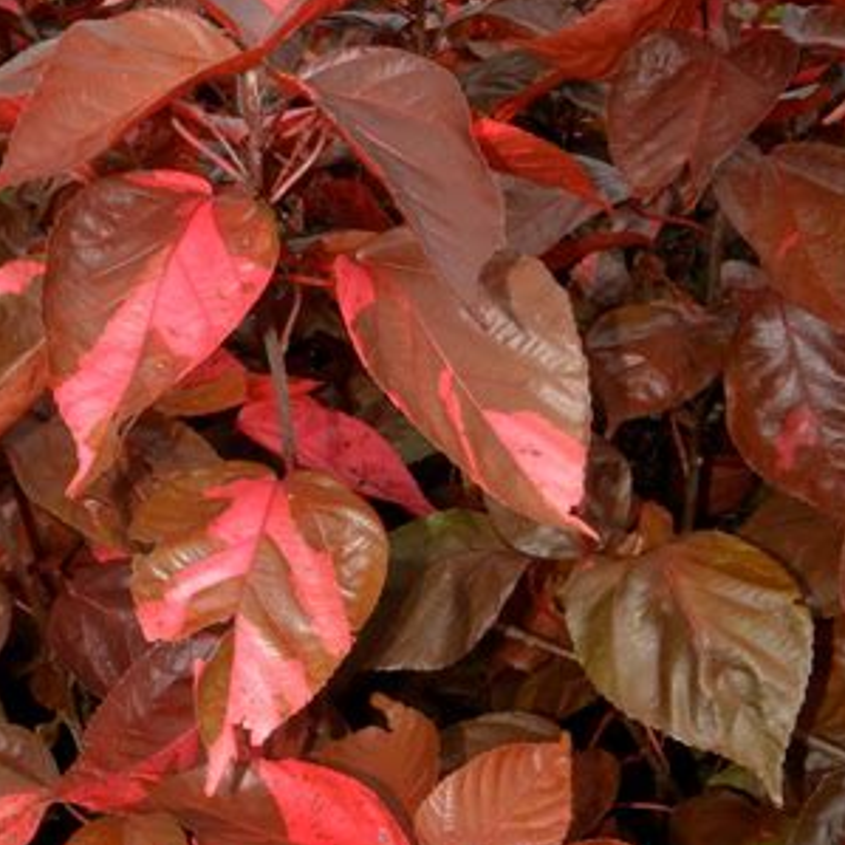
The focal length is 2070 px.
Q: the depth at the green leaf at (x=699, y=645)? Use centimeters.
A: The green leaf at (x=699, y=645) sits about 101.8 cm away.
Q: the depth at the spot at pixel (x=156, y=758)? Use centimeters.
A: The spot at pixel (x=156, y=758) sits about 105.1 cm away.
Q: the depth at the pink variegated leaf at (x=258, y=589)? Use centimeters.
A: The pink variegated leaf at (x=258, y=589) sits about 93.8 cm away.
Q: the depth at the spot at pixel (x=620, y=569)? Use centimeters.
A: The spot at pixel (x=620, y=569) sits about 105.2 cm away.
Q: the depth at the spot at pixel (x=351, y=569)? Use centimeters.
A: The spot at pixel (x=351, y=569) sits about 94.5 cm away.
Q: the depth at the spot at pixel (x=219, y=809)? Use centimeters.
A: The spot at pixel (x=219, y=809) sits about 99.4 cm away.
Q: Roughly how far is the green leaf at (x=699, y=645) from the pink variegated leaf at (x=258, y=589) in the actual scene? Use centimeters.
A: ~23.1 cm
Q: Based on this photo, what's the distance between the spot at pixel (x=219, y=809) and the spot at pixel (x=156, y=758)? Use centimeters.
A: It's about 6.9 cm.
